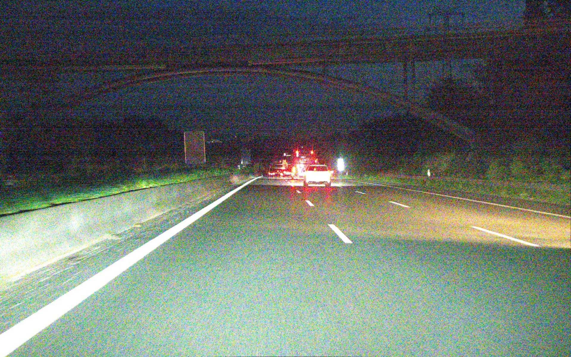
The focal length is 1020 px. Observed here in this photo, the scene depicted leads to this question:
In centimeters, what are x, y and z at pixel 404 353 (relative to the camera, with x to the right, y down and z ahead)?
(98, 143, 822)

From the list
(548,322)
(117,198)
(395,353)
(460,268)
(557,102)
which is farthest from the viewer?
(557,102)

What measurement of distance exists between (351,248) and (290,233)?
385 cm

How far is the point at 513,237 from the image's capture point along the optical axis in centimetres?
2139

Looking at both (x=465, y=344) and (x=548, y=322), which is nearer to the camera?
(x=465, y=344)

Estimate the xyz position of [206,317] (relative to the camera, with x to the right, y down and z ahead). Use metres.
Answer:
(-0.76, 1.41, 10.15)

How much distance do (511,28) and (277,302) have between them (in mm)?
70748

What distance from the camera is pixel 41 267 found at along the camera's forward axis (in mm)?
13929

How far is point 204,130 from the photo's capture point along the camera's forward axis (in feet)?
215

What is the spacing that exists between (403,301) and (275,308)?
4.98 feet

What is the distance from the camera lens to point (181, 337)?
8.87 meters

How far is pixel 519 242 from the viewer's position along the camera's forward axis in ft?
66.0

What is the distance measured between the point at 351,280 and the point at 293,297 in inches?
76.7

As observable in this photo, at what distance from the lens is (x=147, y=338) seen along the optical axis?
8.80 metres

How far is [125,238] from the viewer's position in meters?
20.0

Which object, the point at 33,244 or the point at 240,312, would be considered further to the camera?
the point at 33,244

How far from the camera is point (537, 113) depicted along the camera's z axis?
67127 millimetres

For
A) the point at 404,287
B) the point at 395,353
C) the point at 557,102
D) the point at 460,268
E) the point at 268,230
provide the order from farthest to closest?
1. the point at 557,102
2. the point at 268,230
3. the point at 460,268
4. the point at 404,287
5. the point at 395,353

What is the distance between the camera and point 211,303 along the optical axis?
429 inches

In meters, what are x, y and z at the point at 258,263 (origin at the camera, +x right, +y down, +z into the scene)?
(-0.38, 1.33, 15.34)

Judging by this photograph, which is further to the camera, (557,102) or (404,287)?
(557,102)

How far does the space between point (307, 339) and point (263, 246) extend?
31.9 ft

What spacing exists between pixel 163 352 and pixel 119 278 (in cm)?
520
